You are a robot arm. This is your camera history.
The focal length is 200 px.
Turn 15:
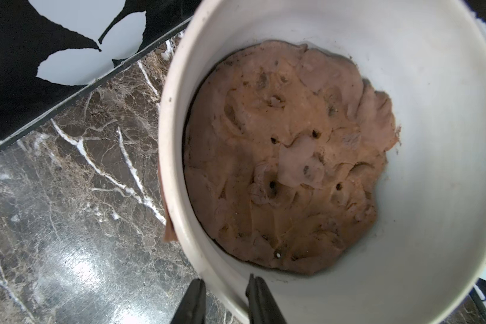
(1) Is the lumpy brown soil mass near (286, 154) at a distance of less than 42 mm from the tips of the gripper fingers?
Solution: nope
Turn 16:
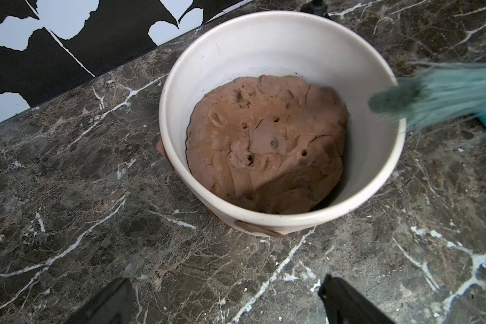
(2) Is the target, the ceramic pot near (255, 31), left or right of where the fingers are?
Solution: right
